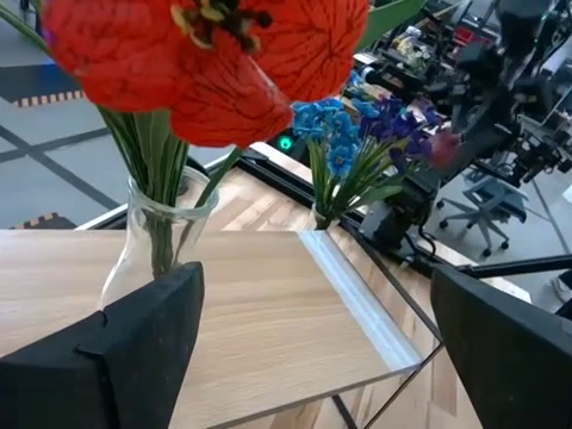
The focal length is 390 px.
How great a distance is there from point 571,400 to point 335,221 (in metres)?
0.490

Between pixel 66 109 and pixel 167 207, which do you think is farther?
pixel 66 109

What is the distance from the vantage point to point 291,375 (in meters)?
0.304

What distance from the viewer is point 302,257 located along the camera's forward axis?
436 mm

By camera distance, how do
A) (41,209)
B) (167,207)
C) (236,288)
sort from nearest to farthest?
(167,207) < (236,288) < (41,209)

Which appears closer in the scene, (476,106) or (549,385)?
(549,385)

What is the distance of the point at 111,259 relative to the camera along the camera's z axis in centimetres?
33.0

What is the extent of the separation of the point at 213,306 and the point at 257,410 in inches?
3.71

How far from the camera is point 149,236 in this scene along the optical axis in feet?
0.635

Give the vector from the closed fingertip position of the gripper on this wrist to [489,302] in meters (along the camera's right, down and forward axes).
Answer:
(0.033, -0.001, -0.027)

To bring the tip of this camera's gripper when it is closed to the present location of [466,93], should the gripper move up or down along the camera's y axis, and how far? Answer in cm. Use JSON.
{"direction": "up", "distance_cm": 21.7}

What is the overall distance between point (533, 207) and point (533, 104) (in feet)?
14.155

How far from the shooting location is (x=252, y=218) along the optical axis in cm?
73.1

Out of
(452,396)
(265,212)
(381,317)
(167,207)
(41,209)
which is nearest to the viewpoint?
(167,207)

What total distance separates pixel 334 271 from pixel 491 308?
1.178ft

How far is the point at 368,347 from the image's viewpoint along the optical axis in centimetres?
36.1

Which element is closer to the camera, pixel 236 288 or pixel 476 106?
pixel 236 288

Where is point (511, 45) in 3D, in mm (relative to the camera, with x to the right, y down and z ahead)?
(346, -258, 586)

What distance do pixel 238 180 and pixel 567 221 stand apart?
4389mm

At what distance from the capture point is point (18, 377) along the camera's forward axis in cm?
4.3

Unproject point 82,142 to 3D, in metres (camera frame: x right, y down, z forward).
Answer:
(-1.225, -0.434, 2.319)

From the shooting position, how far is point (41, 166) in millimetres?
2013

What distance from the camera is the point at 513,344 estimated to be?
0.074 metres

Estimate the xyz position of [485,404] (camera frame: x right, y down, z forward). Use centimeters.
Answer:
(4.3, 4.1, 8.3)

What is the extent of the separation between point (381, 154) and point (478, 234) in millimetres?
3031

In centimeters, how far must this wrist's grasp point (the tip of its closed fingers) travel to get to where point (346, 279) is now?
33.2

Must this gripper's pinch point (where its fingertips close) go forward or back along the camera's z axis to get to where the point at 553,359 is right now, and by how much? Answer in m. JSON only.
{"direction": "back", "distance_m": 0.045}
